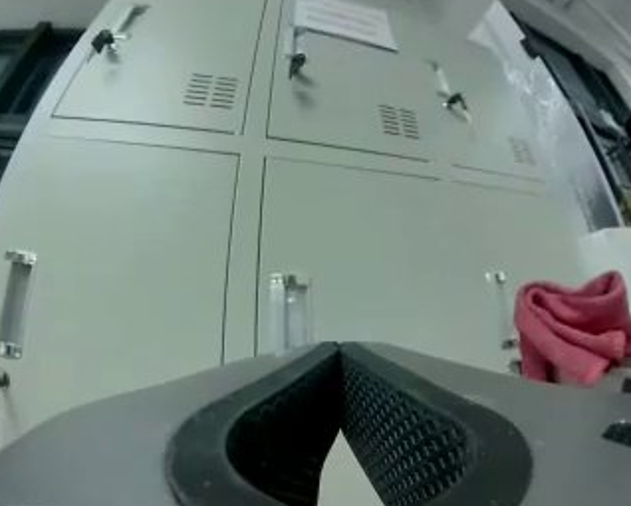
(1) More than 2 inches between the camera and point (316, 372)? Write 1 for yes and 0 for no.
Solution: 1
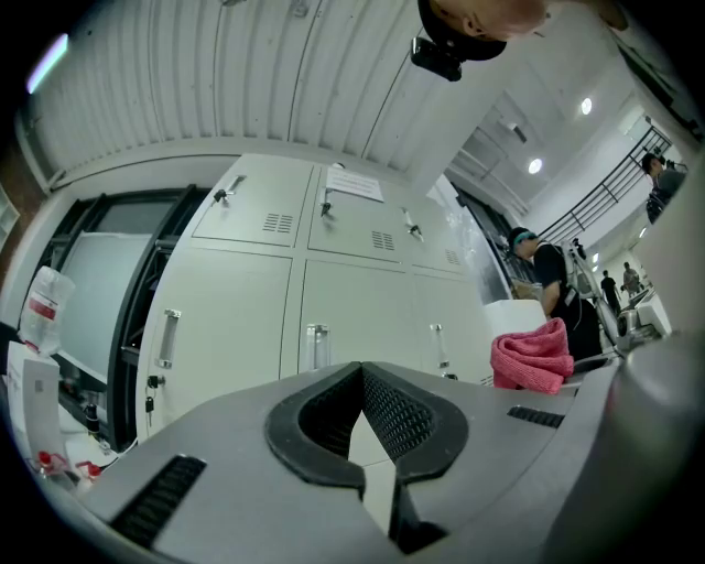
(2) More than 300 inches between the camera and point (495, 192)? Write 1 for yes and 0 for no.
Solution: 0
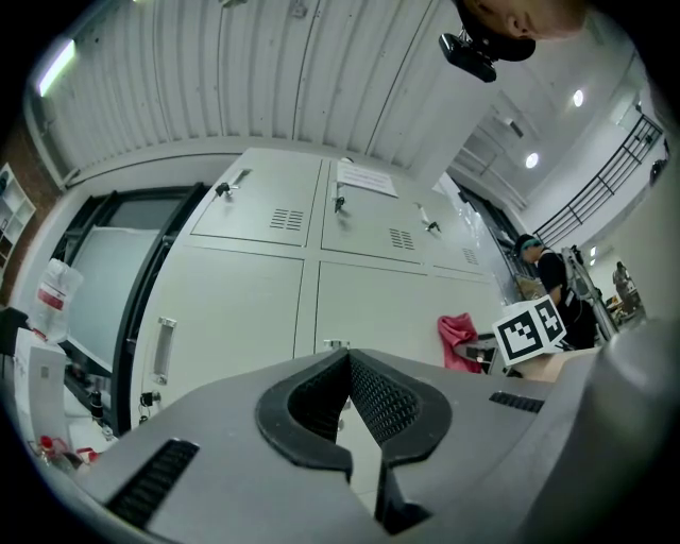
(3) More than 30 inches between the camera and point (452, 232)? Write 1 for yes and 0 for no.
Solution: 0
